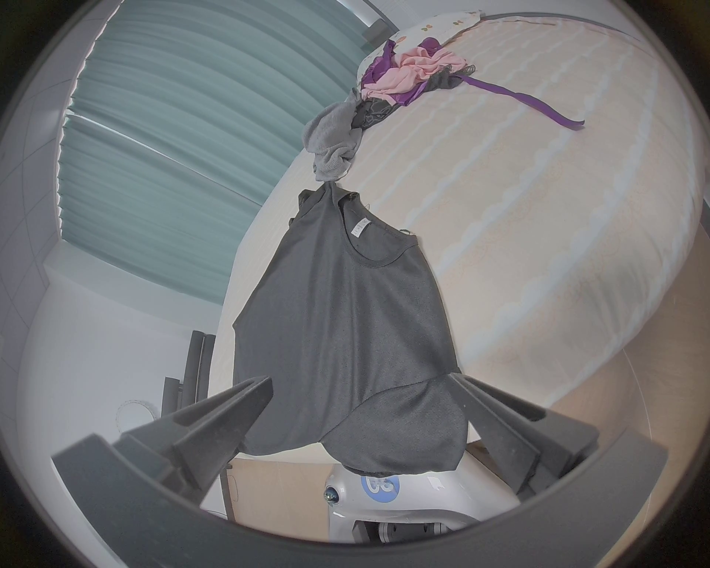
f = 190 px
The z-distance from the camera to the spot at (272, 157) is 133.2 cm.
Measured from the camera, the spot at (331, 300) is 26.7 cm away.
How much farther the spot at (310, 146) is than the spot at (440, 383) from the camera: 28.2 cm.
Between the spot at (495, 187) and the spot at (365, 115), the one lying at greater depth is the spot at (365, 115).
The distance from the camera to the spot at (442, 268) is 17.2 cm.
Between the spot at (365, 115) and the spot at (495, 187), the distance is 44.6 cm.
